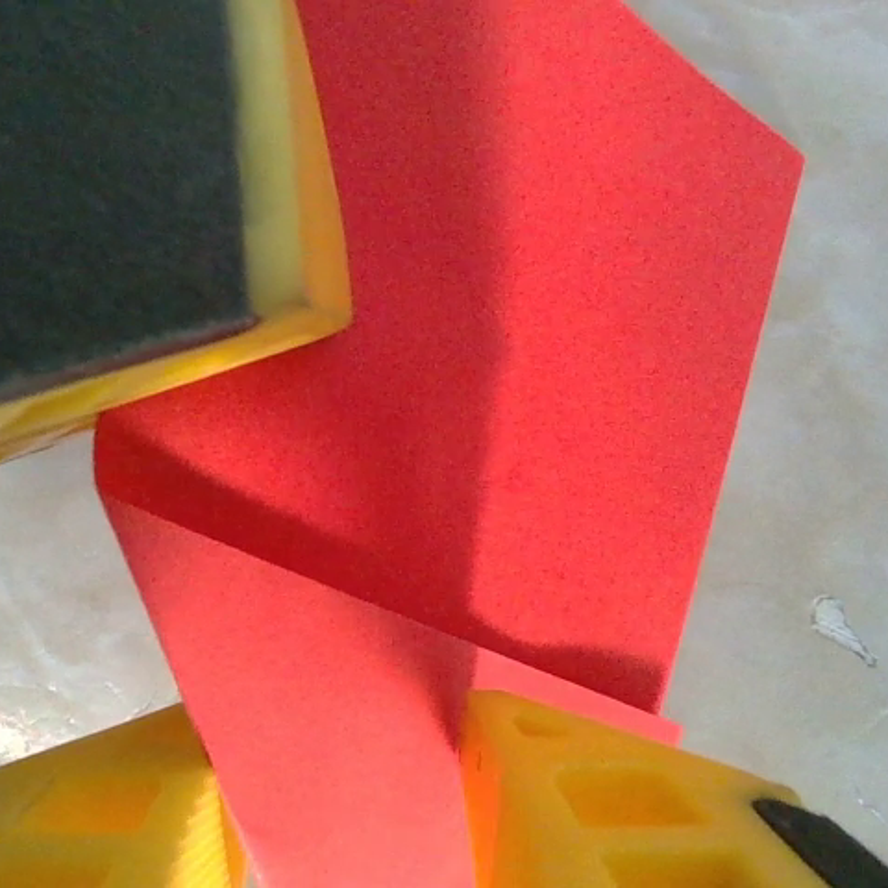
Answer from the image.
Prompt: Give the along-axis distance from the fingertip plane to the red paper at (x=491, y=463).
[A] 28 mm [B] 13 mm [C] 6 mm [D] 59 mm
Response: [A]

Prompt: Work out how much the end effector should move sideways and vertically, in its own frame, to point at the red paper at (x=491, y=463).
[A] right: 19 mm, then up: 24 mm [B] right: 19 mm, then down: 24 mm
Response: [A]

